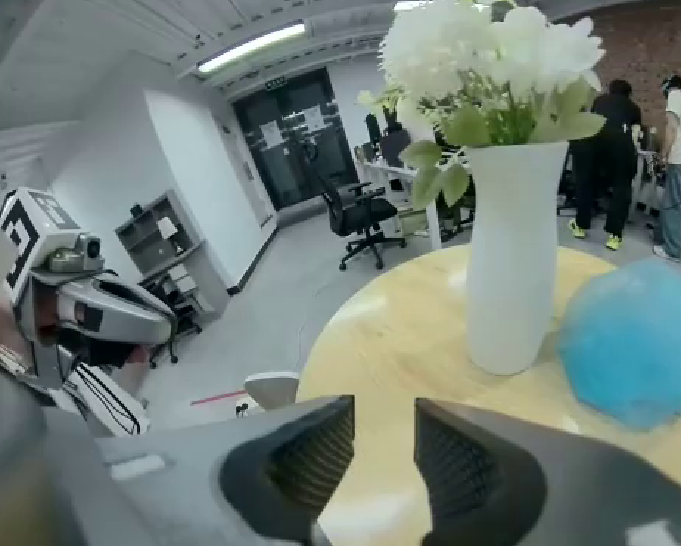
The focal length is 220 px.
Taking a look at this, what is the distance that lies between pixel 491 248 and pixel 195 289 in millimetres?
2393

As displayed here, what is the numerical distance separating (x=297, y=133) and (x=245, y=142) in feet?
3.080

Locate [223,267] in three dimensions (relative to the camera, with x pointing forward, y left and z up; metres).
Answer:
(2.330, 1.258, 0.067)

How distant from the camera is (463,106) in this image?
105 mm

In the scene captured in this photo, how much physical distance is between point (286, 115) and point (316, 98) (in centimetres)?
58.8

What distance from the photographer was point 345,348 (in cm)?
33.4

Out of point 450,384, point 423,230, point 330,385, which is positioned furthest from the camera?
point 423,230

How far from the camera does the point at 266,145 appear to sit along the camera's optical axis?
149.14 inches

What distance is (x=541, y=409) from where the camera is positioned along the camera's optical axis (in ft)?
0.466

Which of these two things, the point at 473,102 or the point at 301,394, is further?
the point at 301,394

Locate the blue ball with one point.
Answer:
[640,341]

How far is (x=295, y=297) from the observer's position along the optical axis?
6.376ft

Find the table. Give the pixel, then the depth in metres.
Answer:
(391, 332), 0.328 metres

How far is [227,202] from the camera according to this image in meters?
2.727

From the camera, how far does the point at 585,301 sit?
0.498ft

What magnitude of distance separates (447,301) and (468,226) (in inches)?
80.60

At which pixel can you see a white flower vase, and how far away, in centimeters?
(513,266), 13.7 centimeters

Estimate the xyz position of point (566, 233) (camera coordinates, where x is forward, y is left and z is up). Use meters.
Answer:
(1.312, -1.916, 0.391)

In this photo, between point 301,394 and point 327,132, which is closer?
point 301,394

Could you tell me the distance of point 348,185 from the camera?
4172 millimetres
